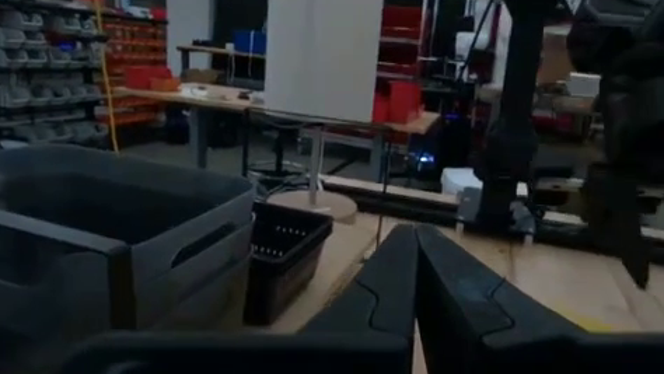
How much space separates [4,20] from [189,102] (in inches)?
76.85

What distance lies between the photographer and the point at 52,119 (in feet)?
13.030

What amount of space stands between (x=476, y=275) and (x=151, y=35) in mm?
4862

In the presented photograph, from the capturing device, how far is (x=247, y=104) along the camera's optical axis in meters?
2.655

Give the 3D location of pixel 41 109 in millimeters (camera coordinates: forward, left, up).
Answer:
(3907, 2349, 633)

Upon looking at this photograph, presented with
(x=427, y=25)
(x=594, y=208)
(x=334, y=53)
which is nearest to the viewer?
(x=594, y=208)

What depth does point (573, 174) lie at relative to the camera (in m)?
0.339

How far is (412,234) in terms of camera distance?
0.322 ft

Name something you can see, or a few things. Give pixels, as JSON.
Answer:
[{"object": "smaller black basket", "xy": [283, 251]}]

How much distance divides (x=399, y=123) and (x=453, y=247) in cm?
224.8

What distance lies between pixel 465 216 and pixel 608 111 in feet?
1.333

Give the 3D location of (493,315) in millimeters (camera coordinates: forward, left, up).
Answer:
(62, -23, -18)

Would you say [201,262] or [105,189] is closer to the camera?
[201,262]

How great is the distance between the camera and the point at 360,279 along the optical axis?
2.99 inches

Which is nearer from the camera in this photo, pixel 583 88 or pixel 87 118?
pixel 583 88

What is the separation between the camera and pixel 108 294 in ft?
0.676

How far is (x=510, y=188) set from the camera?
2.300ft

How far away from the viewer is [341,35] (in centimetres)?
60.8
